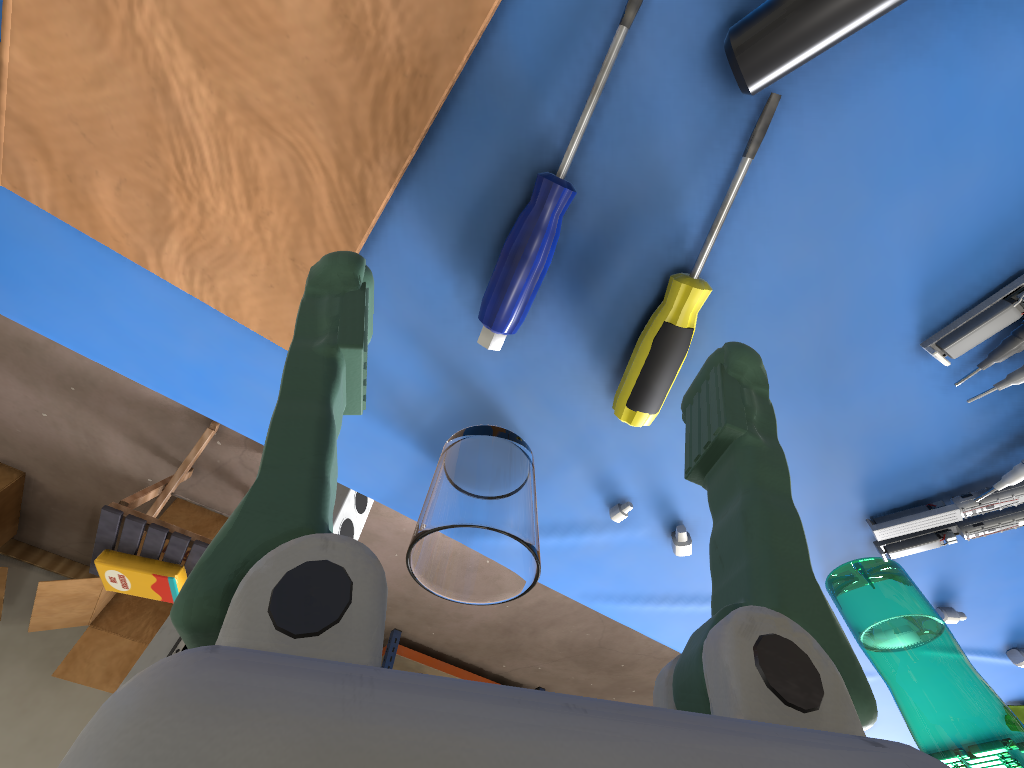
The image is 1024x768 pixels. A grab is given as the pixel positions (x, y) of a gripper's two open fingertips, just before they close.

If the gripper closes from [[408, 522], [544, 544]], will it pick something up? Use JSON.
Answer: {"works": true}

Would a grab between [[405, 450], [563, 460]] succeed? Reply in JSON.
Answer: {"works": false, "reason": "misses"}

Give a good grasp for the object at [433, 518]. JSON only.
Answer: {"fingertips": [[408, 517], [547, 534]]}

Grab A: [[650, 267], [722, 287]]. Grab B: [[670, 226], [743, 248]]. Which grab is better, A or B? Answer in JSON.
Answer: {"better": "A", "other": "off_balance"}

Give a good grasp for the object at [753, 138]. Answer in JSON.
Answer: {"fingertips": [[650, 270], [720, 289]]}

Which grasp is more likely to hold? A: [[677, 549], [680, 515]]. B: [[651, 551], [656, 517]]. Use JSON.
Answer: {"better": "A", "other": "misses"}

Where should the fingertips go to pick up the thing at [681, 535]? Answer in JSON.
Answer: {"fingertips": [[658, 534], [702, 532]]}

